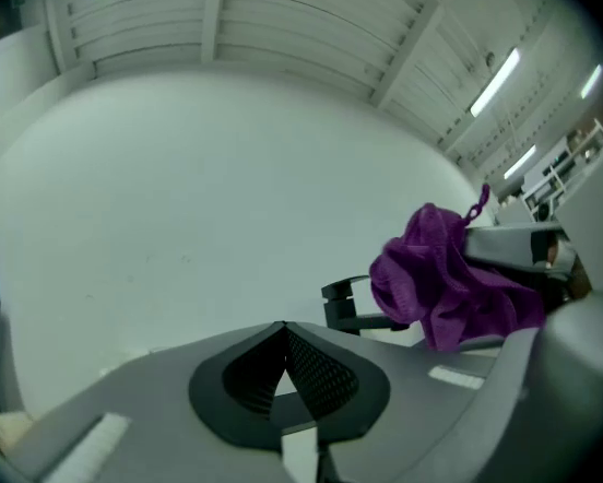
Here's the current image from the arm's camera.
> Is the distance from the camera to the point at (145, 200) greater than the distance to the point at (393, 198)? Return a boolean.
false
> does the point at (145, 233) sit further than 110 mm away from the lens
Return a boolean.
true
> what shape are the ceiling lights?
Long, thin, straight strips
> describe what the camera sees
A wrist-camera view of a dark gripper near a grey surface, with a crumpled purple cloth draped at the right, a large white wall behind, and a beamed ceiling with strip lights above.
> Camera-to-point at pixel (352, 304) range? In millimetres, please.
264 mm
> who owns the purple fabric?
Can't tell from the photo.
